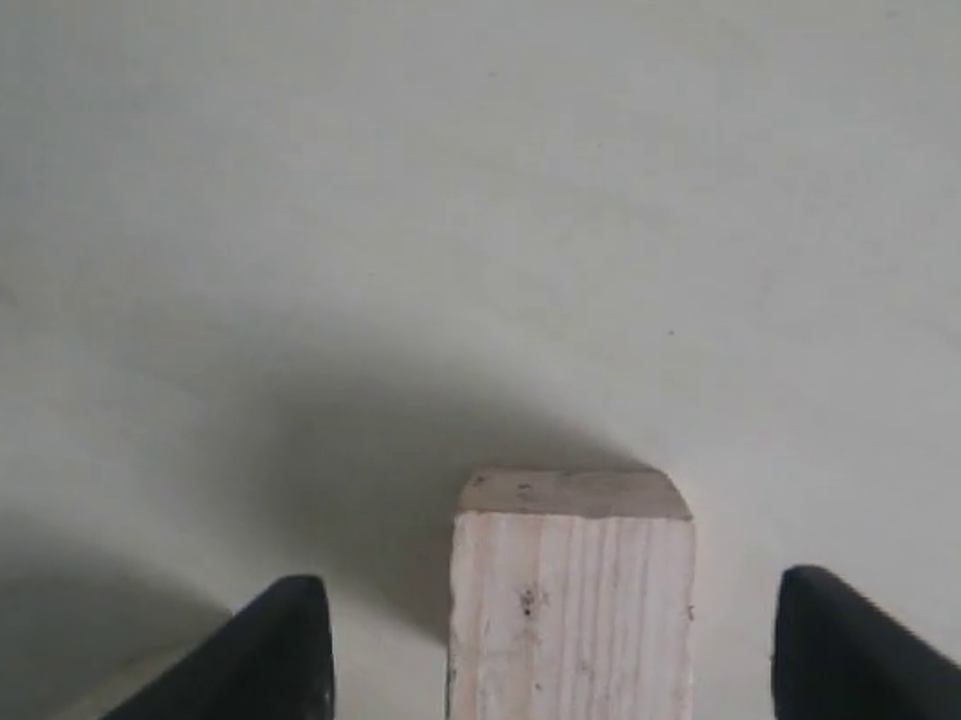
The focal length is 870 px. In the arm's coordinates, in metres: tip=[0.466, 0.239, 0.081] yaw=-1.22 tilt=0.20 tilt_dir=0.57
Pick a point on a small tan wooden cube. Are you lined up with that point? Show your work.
Small tan wooden cube: pixel (571, 564)
Spot straight below the gripper: (557, 529)
Gap right in the image ≈ 0.003 m
Gap up in the image ≈ -0.007 m
Image right, in the arm's axes = (cos(yaw), sin(yaw)) = (cos(-1.22), sin(-1.22)) = (0.344, -0.939)
Image up, in the arm's axes = (-sin(yaw), cos(yaw)) = (0.939, 0.344)
Move = gap right · image right + gap up · image up = 0.003 · (0.344, -0.939) + (-0.007) · (0.939, 0.344) = (-0.006, -0.005) m
Goal = tip + move = (0.466, 0.239) + (-0.006, -0.005) = (0.460, 0.234) m
Distance to move = √((-0.006)² + (-0.005)²) = 0.008 m
Lined up (within 0.02 m)? 0.008 < 0.02, so yes
